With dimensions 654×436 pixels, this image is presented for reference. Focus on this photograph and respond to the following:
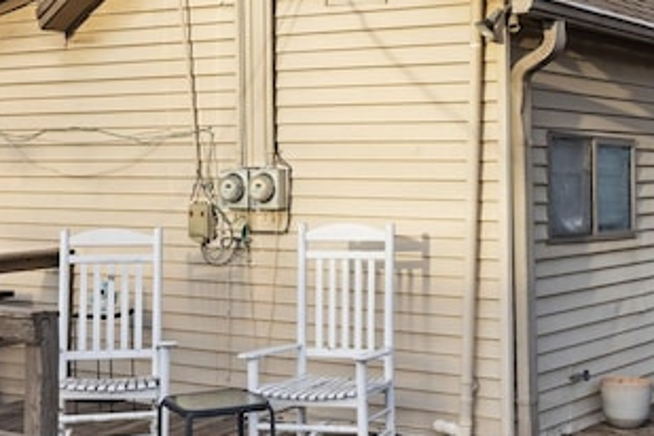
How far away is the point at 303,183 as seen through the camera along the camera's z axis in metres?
6.47

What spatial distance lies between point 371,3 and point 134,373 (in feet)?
9.46

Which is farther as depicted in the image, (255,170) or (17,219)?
(17,219)

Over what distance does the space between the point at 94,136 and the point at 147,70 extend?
2.03 ft

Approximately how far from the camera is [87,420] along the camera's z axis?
5.62 meters

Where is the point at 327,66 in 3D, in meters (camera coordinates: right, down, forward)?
(0.00, -0.88, 6.36)

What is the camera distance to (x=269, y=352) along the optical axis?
5.41 m

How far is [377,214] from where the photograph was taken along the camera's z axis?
244 inches

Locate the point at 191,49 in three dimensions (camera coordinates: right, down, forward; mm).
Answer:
(-841, -1052, 6931)

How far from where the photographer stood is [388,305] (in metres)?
5.56

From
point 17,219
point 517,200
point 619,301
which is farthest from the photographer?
point 17,219

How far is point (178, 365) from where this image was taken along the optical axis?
7025mm

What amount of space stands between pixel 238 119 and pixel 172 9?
35.1 inches

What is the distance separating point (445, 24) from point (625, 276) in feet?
6.75

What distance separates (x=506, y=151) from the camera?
5658mm

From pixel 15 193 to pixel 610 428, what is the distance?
172 inches

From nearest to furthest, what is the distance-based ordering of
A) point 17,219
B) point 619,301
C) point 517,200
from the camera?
point 517,200, point 619,301, point 17,219

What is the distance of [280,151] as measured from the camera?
656 cm

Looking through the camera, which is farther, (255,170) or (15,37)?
(15,37)

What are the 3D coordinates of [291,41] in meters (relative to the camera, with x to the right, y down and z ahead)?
(-0.21, -1.05, 6.52)

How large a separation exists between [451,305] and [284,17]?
2009 millimetres

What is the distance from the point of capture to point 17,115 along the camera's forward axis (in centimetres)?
784

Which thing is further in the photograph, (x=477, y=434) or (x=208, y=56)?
(x=208, y=56)
